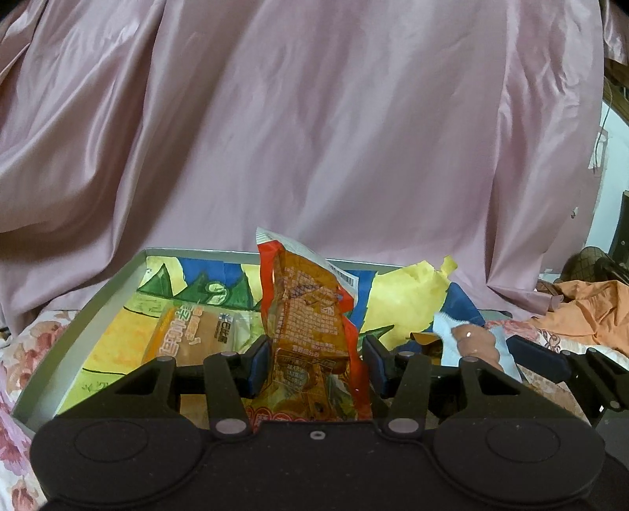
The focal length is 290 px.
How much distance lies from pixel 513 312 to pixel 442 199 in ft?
0.77

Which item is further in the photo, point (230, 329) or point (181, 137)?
point (181, 137)

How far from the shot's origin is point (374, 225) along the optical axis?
16.73 inches

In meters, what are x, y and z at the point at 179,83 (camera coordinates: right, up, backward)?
(-0.151, 0.206, -0.248)

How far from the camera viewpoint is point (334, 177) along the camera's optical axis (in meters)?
0.37

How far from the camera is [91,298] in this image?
20.6cm

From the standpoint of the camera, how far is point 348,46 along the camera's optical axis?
0.955 feet

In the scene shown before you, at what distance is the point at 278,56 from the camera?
0.33m

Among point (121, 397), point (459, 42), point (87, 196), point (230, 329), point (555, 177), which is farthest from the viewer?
point (555, 177)

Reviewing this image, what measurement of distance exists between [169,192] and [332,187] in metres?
0.23

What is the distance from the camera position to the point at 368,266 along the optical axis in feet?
1.09

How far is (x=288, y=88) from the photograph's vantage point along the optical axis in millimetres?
339

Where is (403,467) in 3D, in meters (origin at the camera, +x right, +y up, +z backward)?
(0.017, -0.039, -0.047)

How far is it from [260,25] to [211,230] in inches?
12.43

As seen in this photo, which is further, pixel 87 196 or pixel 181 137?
pixel 181 137

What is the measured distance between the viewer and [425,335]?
218mm

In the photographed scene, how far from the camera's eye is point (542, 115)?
13.59 inches

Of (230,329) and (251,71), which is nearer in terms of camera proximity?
(230,329)

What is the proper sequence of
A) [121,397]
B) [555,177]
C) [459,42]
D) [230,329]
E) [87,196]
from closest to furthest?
[121,397]
[230,329]
[87,196]
[459,42]
[555,177]

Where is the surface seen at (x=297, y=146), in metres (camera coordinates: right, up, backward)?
(-0.027, 0.162, -0.360)

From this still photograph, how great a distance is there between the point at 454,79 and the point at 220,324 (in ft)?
1.35

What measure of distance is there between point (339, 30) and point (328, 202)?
245 millimetres

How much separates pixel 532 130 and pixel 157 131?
1.902ft
